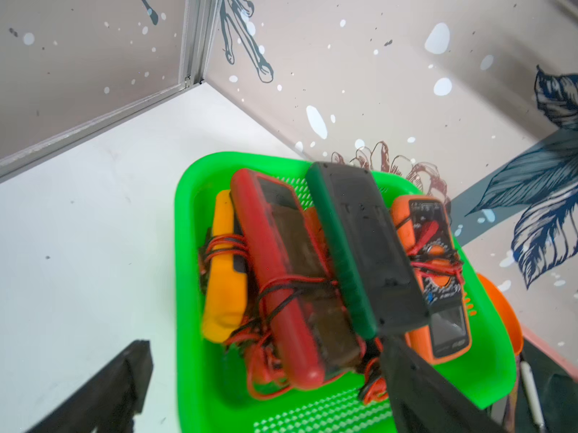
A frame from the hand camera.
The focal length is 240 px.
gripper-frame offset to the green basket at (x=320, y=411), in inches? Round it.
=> 2 inches right, then 7 inches down, then 2 inches forward
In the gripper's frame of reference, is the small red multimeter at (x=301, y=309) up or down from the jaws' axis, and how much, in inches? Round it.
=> 2 inches down
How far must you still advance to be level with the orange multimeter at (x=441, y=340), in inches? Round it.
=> 4 inches
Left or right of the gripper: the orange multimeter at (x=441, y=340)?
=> right
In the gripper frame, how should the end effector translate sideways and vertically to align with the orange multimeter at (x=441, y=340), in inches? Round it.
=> 7 inches right, then 6 inches down
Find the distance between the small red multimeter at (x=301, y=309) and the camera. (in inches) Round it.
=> 7 inches
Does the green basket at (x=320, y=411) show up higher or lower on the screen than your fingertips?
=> lower
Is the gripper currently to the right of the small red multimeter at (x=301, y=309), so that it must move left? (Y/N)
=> N
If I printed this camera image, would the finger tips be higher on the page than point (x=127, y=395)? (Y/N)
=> Y
